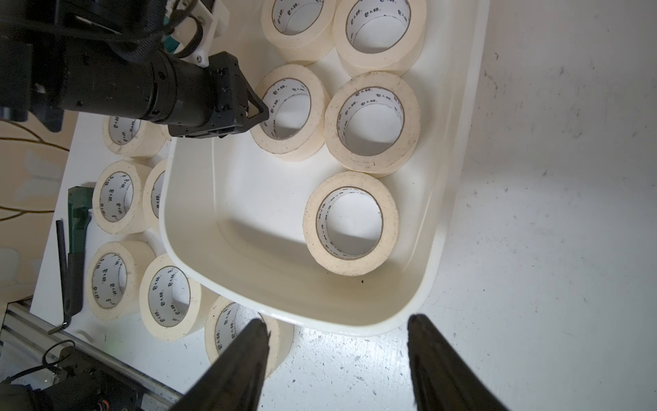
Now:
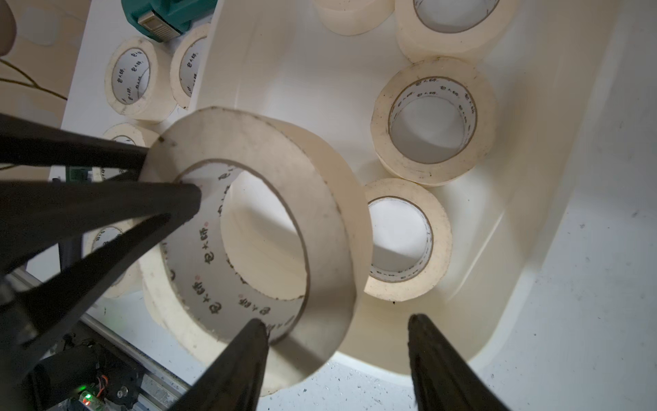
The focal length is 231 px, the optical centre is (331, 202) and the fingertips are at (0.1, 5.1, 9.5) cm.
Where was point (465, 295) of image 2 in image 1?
[415, 261]
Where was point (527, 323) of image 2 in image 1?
[476, 281]
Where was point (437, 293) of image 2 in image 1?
[395, 264]
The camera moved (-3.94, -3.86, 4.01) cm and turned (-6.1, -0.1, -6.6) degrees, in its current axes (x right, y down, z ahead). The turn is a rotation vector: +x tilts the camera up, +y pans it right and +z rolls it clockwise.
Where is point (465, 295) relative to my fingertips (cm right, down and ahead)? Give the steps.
Match in image 1: (415, 261)
Lens distortion: small
With the camera's turn undone = (415, 261) rotated by (6.1, 0.1, 6.6) degrees = (408, 244)
Parallax in x = 408 - 465 = -57 px
Pixels from centre = 408 - 331 = 77 px
Depth = (focal length * move right - pixels from centre * move ahead) / parallax = (231 * (-3.94) - 77 * 4.01) / (-57) = (-910.14 - 308.77) / (-57) = -1218.91 / (-57) = 21.4 cm
Right of the camera ≈ 12.5 cm
Down from the camera ≈ 8.1 cm
Offset = (right, down, depth) - fingertips = (12.5, 8.1, 21.4) - (0.1, 5.1, 9.5) = (12.4, 3.0, 11.9) cm
Between the fingers? no
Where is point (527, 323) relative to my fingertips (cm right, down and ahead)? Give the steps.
Match in image 1: (476, 281)
Lens distortion: small
With the camera's turn undone = (476, 281) rotated by (6.1, 0.1, 6.6) degrees = (463, 270)
Parallax in x = 463 - 527 = -64 px
Pixels from centre = 463 - 331 = 132 px
Depth = (focal length * move right - pixels from centre * move ahead) / parallax = (231 * (-3.94) - 132 * 4.01) / (-64) = (-910.14 - 529.32) / (-64) = -1439.46 / (-64) = 22.5 cm
Right of the camera ≈ 19.2 cm
Down from the camera ≈ 11.1 cm
Offset = (right, down, depth) - fingertips = (19.2, 11.1, 22.5) - (0.1, 5.1, 9.5) = (19.1, 6.0, 13.0) cm
Between the fingers? no
